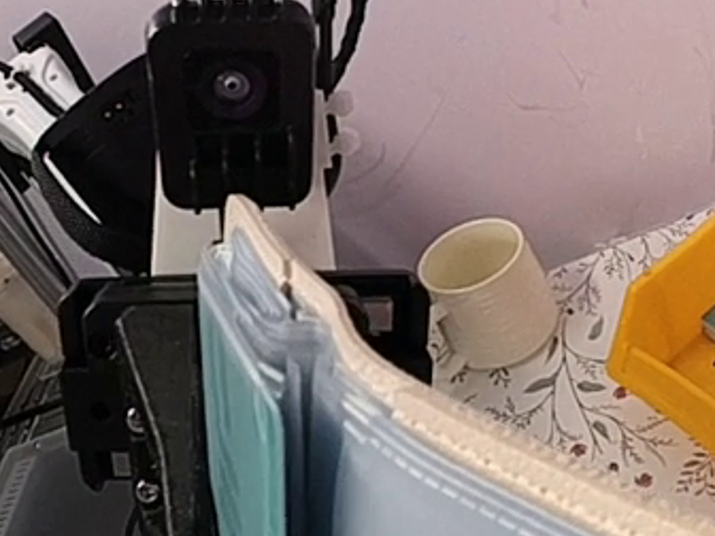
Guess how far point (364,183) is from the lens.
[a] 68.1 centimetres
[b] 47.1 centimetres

a

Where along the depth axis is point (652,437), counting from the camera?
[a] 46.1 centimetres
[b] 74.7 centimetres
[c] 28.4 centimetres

a

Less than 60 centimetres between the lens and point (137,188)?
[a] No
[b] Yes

b

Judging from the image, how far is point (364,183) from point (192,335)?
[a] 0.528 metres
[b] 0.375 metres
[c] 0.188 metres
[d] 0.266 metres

a

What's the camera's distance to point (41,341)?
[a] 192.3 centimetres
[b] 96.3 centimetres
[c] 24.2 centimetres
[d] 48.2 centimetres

b

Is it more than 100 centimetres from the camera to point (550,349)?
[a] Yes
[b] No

b

